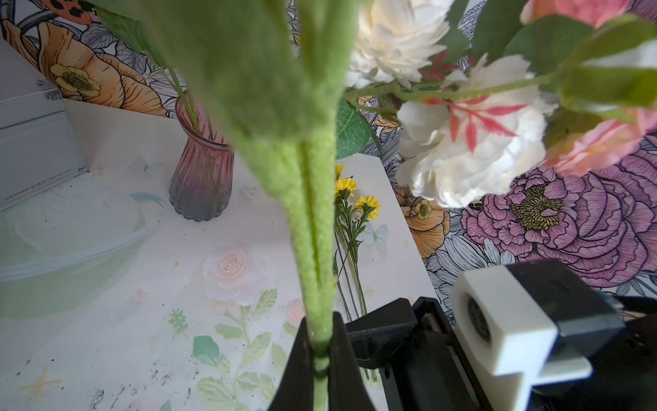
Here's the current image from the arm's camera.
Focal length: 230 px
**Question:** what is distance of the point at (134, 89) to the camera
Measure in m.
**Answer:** ~0.445 m

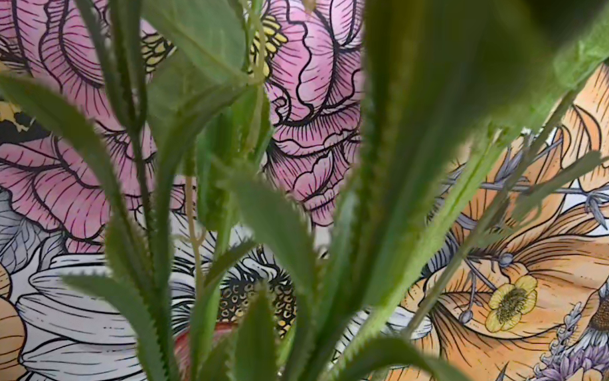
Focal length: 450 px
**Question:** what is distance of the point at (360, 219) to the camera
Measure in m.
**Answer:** ~0.071 m

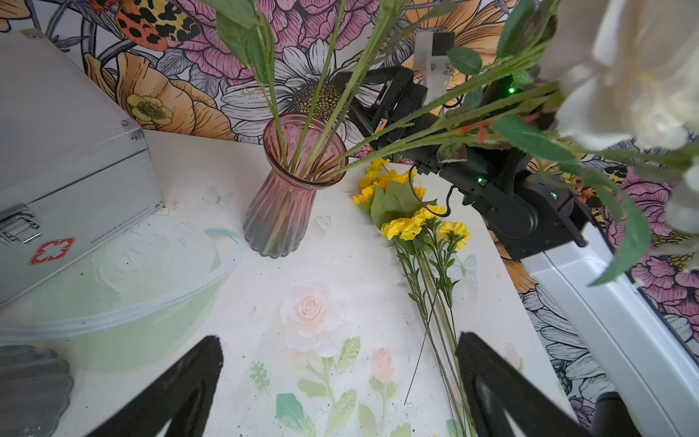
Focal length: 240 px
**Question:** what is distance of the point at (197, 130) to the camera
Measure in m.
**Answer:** ~0.466 m

